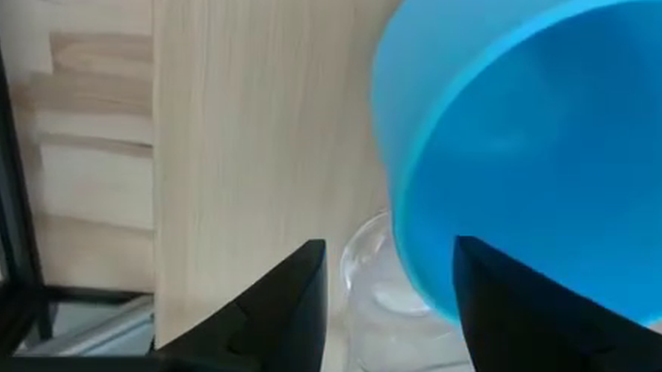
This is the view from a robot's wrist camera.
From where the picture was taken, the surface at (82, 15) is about 30.6 cm away.
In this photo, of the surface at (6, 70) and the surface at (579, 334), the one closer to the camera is the surface at (579, 334).
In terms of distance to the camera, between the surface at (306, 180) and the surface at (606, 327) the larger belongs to the surface at (306, 180).
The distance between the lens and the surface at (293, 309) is 7.2 cm.
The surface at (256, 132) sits 18.8 cm from the camera.
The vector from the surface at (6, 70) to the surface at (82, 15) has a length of 6.7 cm.
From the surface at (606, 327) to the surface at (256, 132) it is 14.5 cm.
